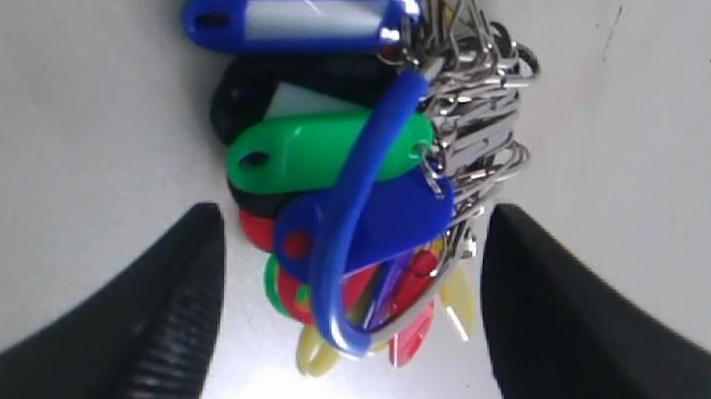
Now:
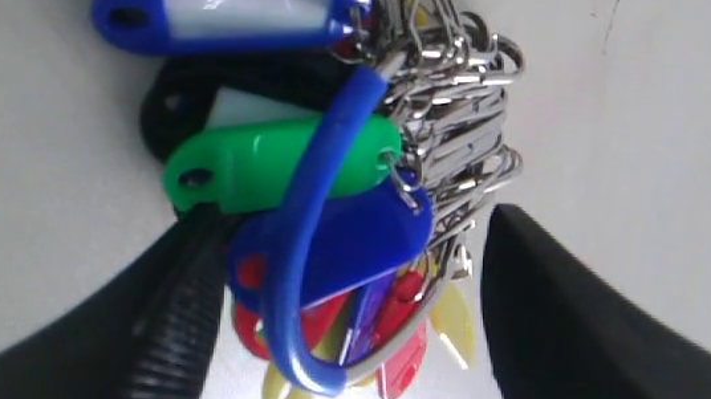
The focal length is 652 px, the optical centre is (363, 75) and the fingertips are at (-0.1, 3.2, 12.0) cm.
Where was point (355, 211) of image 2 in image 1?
[388, 194]
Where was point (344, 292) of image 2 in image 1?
[374, 264]
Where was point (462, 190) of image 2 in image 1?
[474, 179]
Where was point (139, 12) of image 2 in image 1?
[223, 17]
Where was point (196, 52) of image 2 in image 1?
[266, 51]
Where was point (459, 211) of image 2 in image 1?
[470, 198]
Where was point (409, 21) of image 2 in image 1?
[449, 30]
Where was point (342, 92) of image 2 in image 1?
[390, 90]
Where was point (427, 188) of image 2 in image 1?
[447, 177]
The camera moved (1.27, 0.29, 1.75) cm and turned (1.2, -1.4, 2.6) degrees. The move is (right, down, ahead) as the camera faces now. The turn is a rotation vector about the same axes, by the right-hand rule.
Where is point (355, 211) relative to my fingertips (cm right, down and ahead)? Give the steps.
In image 1: (388, 194)
Lens distortion: small
Without the rotation = (388, 194) rotated by (-1.2, 1.4, -2.6) degrees = (410, 207)
Shift in x = 410 - 355 = 55 px
Pixels from centre = 410 - 363 = 47 px
Depth = (focal length * move right - pixels from centre * move ahead) / shift = (652 * 1.27 - 47 * 1.75) / 55 = (828.04 - 82.25) / 55 = 745.79 / 55 = 13.6 cm
Right of the camera = (x - centre x) * depth / focal length = (355 - 363) * 13.6 / 652 = -0.2 cm
Down from the camera = (y - centre y) * depth / focal length = (211 - 75) * 13.6 / 652 = 2.8 cm
Offset = (right, down, depth) - fingertips = (-0.2, 2.8, 13.6) - (-0.1, 3.2, 12.0) = (-0.1, -0.4, 1.6) cm
Between the fingers? no
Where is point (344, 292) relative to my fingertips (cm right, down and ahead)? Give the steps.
In image 1: (374, 264)
Lens distortion: small
Without the rotation = (374, 264) rotated by (-1.2, 1.4, -2.6) degrees = (399, 278)
Shift in x = 399 - 344 = 55 px
Pixels from centre = 399 - 363 = 36 px
Depth = (focal length * move right - pixels from centre * move ahead) / shift = (652 * 1.27 - 36 * 1.75) / 55 = (828.04 - 63) / 55 = 765.04 / 55 = 13.9 cm
Right of the camera = (x - centre x) * depth / focal length = (344 - 363) * 13.9 / 652 = -0.4 cm
Down from the camera = (y - centre y) * depth / focal length = (292 - 75) * 13.9 / 652 = 4.6 cm
Offset = (right, down, depth) - fingertips = (-0.4, 4.6, 13.9) - (-0.1, 3.2, 12.0) = (-0.3, 1.4, 1.9) cm
Between the fingers? no
